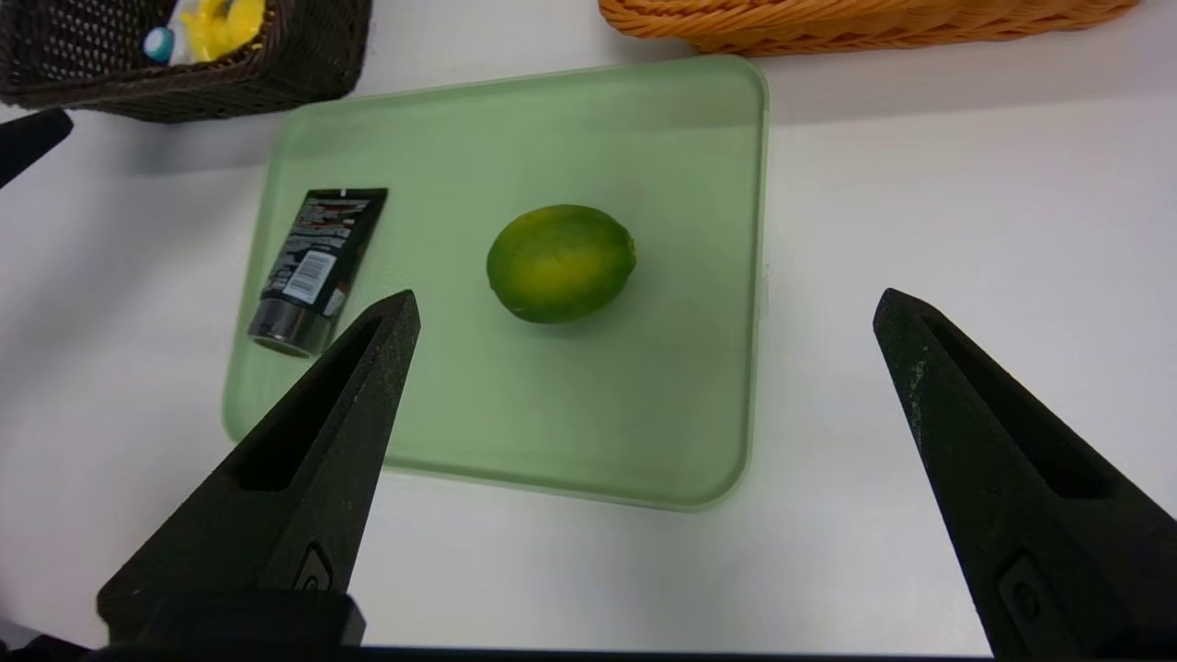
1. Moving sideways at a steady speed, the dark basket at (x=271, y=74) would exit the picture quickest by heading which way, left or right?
Left.
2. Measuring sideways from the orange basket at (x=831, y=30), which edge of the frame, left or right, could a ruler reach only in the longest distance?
Left.
